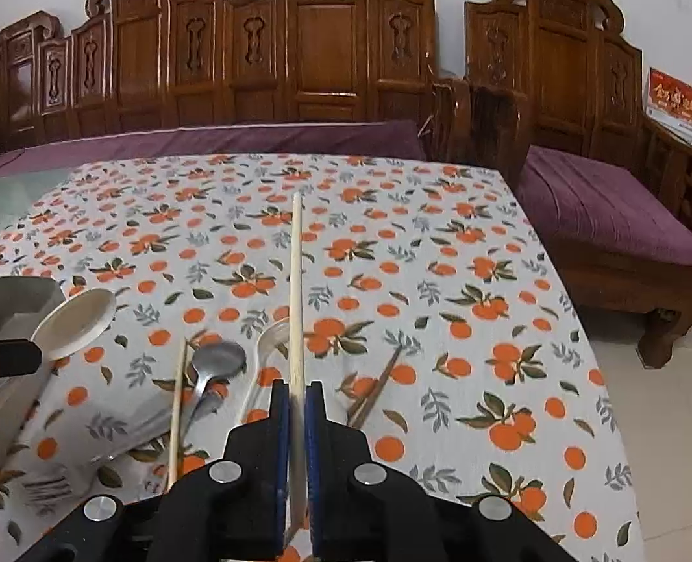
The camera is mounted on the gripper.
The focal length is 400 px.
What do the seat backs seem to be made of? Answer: Dark, polished wood
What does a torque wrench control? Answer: How tightly a bolt is turned
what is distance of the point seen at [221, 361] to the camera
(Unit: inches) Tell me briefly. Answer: Estimated at 12.5 inches.
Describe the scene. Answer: A gripper holds a pale, thin stick upright over a table covered with a patterned cloth. Several utensils, including spoons and a fork, lie on the table near the gripper. Behind it are carved wooden seats with purple cushions.
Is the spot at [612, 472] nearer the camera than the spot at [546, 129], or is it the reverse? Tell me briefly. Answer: The spot at [612, 472], I think.
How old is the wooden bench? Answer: I can't tell the bench's age from a photo.
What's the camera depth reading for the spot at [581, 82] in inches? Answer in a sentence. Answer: The spot at [581, 82] sits about 42.7 inches away.
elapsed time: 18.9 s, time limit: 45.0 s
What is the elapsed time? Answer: 18.9 s
